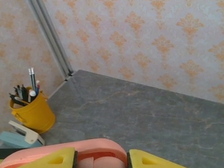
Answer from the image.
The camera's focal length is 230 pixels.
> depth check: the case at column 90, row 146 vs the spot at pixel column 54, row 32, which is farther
The spot at pixel column 54, row 32
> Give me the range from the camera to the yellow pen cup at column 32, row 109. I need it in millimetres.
622 mm
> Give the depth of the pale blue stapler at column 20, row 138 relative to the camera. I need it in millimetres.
635 mm
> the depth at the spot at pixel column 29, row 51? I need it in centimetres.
78.2 cm
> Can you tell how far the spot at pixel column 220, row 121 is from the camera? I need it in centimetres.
56.4 cm
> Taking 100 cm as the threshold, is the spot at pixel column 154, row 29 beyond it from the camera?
No
